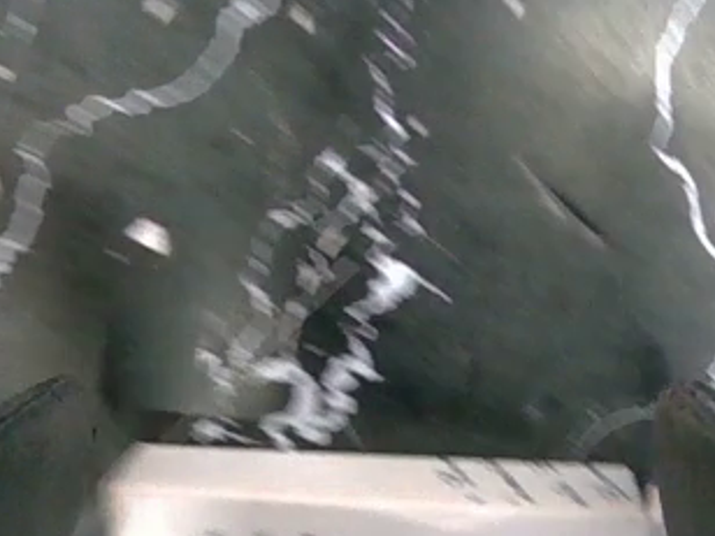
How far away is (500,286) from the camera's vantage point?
15.1cm

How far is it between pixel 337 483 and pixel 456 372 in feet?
0.081

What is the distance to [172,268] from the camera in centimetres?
15.5

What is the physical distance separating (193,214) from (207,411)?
0.104 ft

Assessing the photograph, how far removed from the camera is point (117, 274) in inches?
6.15

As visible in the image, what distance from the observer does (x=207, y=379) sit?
15.9cm

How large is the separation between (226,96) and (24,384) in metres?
0.056

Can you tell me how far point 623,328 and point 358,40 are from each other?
0.058m

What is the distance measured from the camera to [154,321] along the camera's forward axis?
0.157 m

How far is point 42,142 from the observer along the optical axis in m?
0.152

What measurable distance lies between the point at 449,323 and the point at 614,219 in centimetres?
2.9

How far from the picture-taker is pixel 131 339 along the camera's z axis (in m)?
0.159

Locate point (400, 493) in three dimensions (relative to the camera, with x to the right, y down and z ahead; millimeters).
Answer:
(6, 33, 147)

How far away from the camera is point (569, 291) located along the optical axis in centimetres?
15.0

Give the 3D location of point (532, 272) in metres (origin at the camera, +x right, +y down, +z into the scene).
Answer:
(0.026, 0.001, 0.150)

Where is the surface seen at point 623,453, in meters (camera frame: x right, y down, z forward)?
(0.042, 0.029, 0.156)

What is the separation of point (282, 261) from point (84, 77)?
0.128 feet

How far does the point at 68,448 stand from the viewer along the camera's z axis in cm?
14.7
